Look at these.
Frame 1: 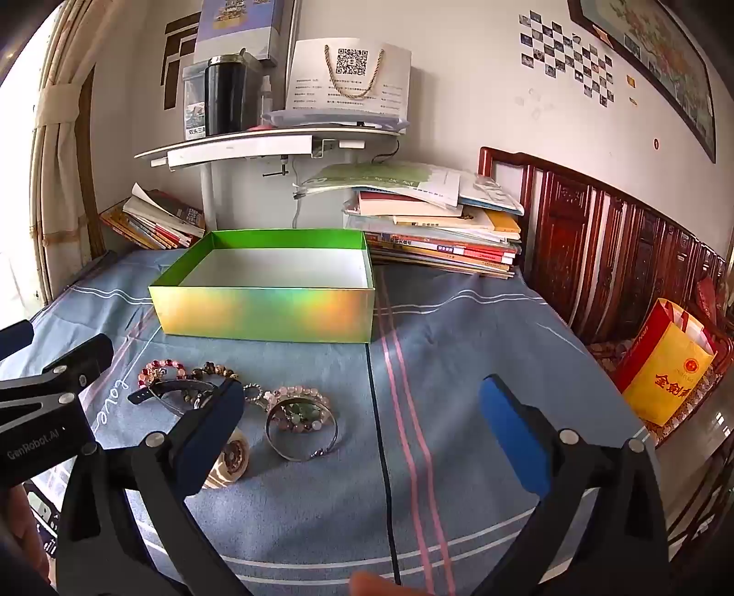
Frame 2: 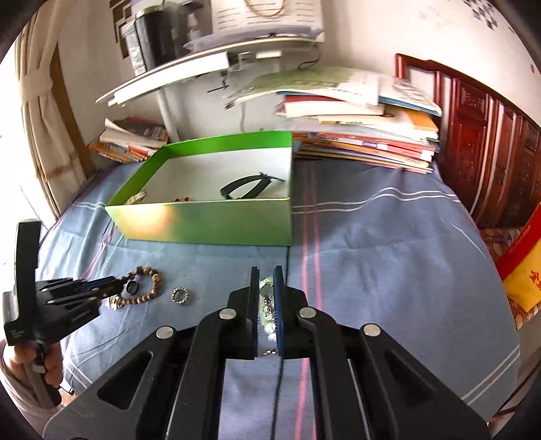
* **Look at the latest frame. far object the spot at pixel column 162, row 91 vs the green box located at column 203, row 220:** The spot at pixel column 162, row 91
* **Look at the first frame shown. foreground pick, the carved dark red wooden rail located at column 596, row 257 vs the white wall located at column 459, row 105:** The white wall
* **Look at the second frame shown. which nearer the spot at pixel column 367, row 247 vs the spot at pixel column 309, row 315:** The spot at pixel column 309, row 315
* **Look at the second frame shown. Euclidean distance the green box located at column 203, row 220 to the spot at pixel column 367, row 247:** 19.8 cm
